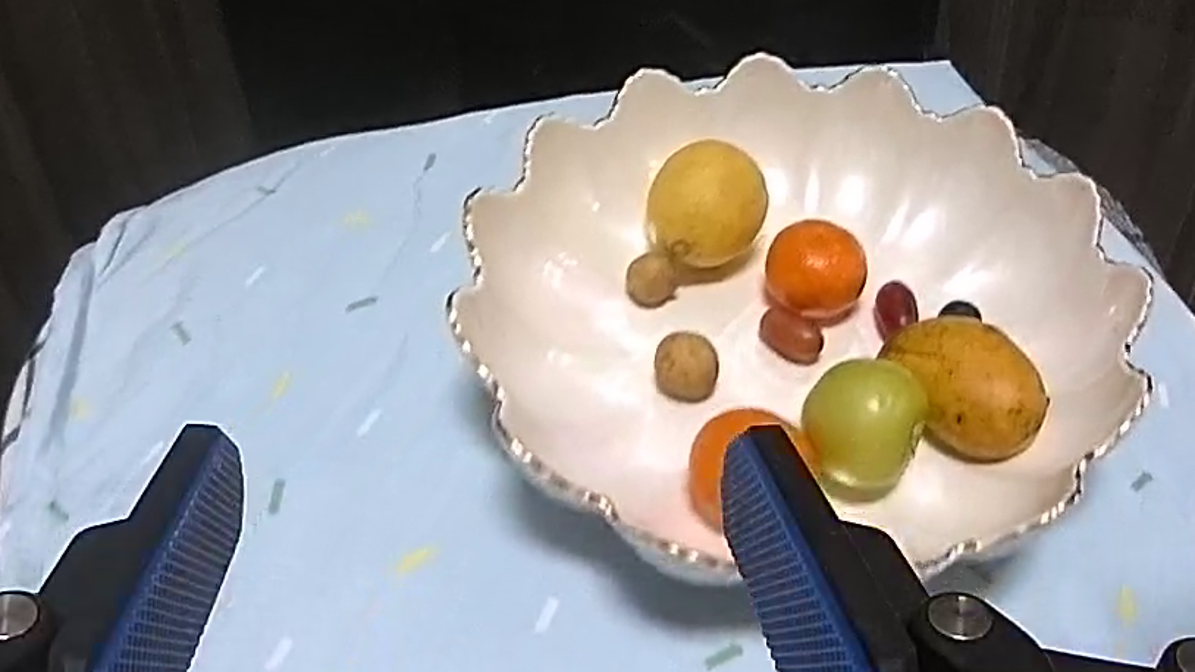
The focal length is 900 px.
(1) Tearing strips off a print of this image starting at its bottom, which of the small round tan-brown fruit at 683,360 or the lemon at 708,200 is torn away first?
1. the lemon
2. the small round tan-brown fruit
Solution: 2
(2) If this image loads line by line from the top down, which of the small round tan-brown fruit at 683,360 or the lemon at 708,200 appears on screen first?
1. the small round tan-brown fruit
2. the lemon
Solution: 2
